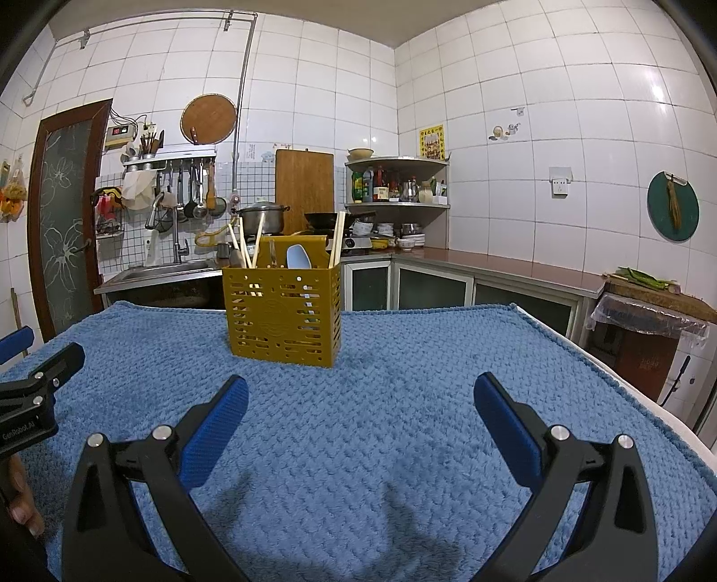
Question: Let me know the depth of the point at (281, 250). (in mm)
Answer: The camera is 396 millimeters from the point at (281, 250).

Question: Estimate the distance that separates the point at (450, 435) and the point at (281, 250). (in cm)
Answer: Approximately 33.0 centimeters.

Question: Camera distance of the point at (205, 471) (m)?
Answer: It's 0.062 meters away.

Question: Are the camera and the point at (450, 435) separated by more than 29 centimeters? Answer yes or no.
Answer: no

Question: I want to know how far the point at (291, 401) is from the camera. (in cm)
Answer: About 27.4 centimeters from the camera.

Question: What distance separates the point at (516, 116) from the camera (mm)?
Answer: About 1226 millimeters.

